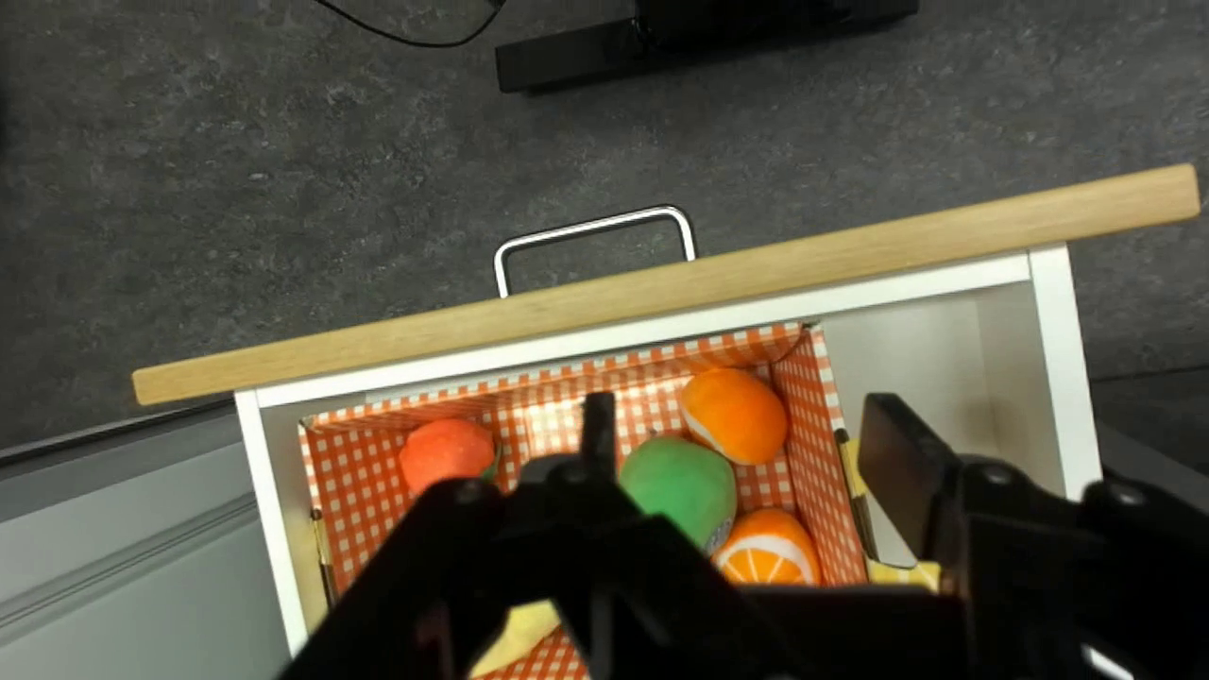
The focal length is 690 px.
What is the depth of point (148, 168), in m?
1.400
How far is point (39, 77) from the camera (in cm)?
144.6
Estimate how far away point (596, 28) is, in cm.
105.8
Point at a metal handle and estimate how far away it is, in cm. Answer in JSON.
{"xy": [595, 228], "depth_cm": 35.5}
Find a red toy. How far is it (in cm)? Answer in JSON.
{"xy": [448, 451], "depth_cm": 38.9}
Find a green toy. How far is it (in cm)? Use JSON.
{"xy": [677, 486], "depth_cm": 33.7}
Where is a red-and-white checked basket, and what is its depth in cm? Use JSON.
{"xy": [822, 425], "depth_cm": 29.7}
